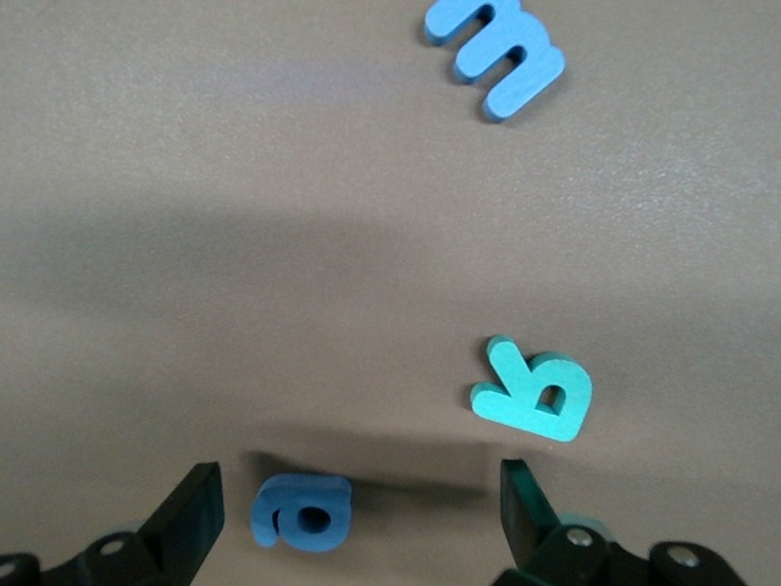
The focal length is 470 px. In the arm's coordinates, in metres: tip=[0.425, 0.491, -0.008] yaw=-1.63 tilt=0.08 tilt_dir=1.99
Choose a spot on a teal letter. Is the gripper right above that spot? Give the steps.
Teal letter: pixel (533, 393)
Going straight down, the gripper lands at: (362, 466)
Offset right in the image ≈ 0.055 m
Offset up in the image ≈ 0.031 m
Image right, in the arm's axes = (cos(yaw), sin(yaw)) = (cos(-1.63), sin(-1.63)) = (-0.059, -0.998)
Image up, in the arm's axes = (-sin(yaw), cos(yaw)) = (0.998, -0.059)
Move = offset right · image right + offset up · image up = 0.055 · (-0.059, -0.998) + 0.031 · (0.998, -0.059) = (0.028, -0.057) m
New position = tip + move = (0.425, 0.491) + (0.028, -0.057) = (0.453, 0.434) m
Distance to move = √(0.028² + (-0.057)²) = 0.064 m
Lined up (within 0.02 m)? 0.064 ≥ 0.02, so no
